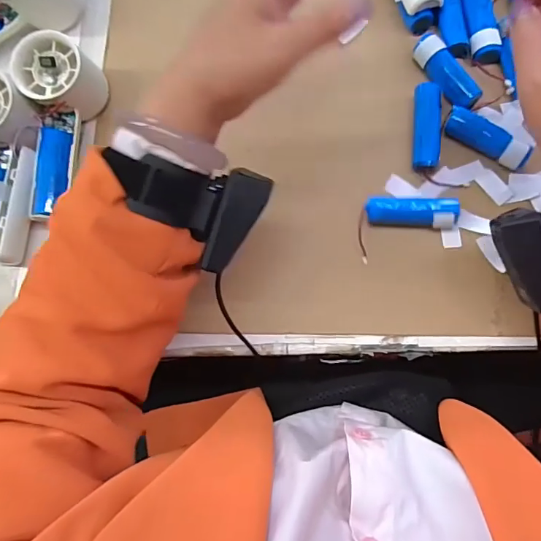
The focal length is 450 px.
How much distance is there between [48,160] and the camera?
1.300 feet

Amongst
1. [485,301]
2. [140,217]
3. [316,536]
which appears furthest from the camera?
[485,301]

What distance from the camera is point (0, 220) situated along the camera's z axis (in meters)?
0.385

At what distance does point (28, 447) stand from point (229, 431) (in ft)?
0.357

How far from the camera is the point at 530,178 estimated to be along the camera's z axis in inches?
14.12

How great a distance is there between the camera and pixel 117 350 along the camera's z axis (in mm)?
280

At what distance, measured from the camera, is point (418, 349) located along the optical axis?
0.349 m

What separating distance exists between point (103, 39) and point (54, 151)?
0.423 feet

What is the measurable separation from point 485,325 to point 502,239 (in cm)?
9.1

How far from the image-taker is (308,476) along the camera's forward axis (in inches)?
9.69

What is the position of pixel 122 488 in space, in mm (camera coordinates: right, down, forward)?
(-75, 112, 243)

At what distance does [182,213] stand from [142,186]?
2.8 centimetres

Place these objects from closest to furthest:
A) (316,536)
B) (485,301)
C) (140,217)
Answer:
1. (316,536)
2. (140,217)
3. (485,301)

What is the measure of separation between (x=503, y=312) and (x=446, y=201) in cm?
9.9

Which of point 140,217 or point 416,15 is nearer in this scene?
point 140,217

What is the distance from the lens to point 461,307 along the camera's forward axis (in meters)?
0.350

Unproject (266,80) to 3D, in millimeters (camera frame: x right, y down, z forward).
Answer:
(-2, -107, 250)

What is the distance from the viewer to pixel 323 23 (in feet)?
0.807

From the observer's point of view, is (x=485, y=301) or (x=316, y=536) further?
(x=485, y=301)

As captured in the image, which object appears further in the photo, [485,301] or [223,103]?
[485,301]

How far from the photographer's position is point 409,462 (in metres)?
0.267

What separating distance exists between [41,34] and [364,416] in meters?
0.403

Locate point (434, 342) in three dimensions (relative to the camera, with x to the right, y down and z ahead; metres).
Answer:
(0.132, 0.058, 0.347)
